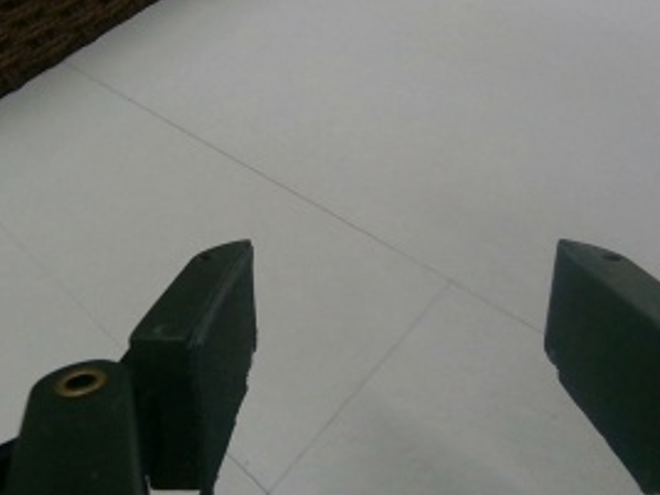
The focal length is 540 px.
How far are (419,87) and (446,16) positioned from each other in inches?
2.54

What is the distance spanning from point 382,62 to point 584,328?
22.1 centimetres

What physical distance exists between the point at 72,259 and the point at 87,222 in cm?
2.0

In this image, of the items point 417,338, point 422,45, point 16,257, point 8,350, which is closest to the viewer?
point 417,338

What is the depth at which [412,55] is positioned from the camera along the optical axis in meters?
0.278

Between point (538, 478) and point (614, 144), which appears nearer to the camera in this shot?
point (538, 478)

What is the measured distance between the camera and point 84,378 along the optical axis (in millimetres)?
69

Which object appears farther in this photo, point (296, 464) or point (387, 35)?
point (387, 35)

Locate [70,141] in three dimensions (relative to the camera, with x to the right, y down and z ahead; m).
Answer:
(-0.134, -0.055, 0.284)

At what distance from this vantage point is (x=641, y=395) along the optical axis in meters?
0.073

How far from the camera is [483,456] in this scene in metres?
0.151

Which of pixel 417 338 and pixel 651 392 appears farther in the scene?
pixel 417 338

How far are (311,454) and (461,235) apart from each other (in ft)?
0.314

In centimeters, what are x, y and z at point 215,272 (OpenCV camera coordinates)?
(-1.9, 0.4, 8.9)

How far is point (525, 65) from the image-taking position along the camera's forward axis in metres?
0.257

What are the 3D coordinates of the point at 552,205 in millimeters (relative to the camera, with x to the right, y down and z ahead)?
(86, -16, 202)

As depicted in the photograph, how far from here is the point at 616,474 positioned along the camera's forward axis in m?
0.141

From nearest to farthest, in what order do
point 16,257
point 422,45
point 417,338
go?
point 417,338, point 16,257, point 422,45

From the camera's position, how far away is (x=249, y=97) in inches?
11.05

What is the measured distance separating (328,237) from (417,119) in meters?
0.077

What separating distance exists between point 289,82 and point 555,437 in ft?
0.692

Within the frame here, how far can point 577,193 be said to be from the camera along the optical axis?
20.3cm

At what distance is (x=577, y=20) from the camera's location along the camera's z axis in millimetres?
272
